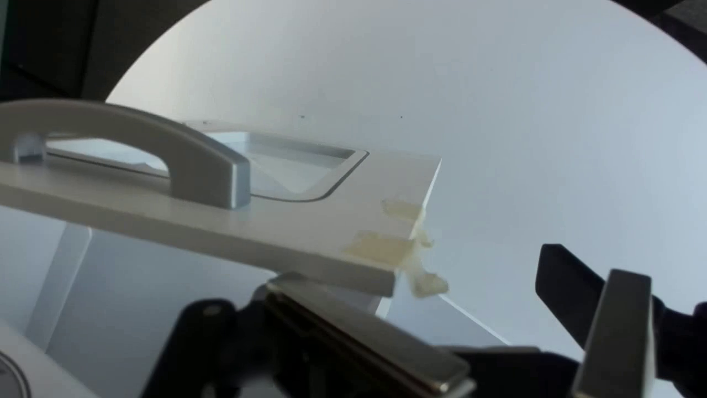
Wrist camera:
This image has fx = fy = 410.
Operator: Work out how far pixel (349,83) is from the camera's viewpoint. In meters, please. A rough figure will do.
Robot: Approximately 0.46 m.
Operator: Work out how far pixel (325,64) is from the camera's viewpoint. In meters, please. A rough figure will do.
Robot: Approximately 0.46 m.
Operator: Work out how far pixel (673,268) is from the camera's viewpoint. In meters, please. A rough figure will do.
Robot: Approximately 0.41 m.
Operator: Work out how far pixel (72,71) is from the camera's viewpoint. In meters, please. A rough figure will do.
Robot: Approximately 1.52 m.
